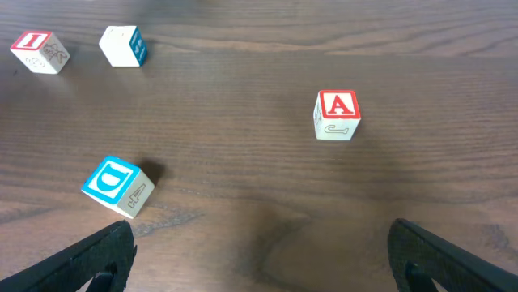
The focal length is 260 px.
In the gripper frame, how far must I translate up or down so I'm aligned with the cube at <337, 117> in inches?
up by 0.3
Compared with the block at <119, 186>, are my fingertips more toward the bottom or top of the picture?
bottom
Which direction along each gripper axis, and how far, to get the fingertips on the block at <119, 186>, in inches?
left by 3.6; down by 1.0; forward by 2.9
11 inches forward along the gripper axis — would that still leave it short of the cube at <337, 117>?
no
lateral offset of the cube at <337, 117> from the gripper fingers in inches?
right by 2.4
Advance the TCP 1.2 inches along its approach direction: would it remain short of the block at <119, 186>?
yes
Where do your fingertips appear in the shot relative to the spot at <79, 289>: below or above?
above
